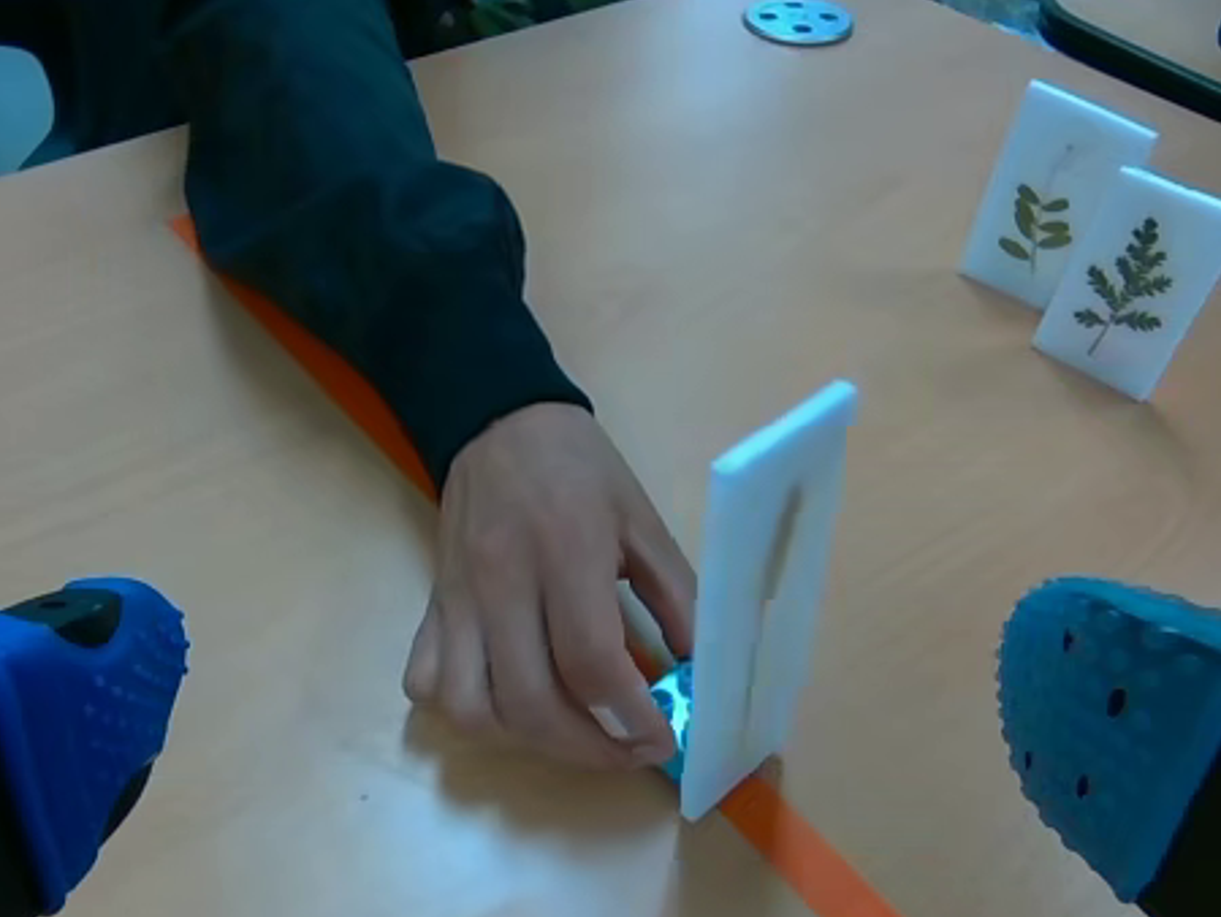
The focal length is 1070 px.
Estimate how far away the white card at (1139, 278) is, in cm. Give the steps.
True size ≈ 8.7 cm
Endpoints: (1090, 375), (1187, 187)
Size in the image = sqrt((1187 - 1090)^2 + (375 - 187)^2) = 212 px
Depth = focal length * true size / size in the image = 1070 * 8.7 / 212 = 43.9 cm
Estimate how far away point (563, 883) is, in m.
0.319
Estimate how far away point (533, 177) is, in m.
0.571
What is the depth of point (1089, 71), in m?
0.687
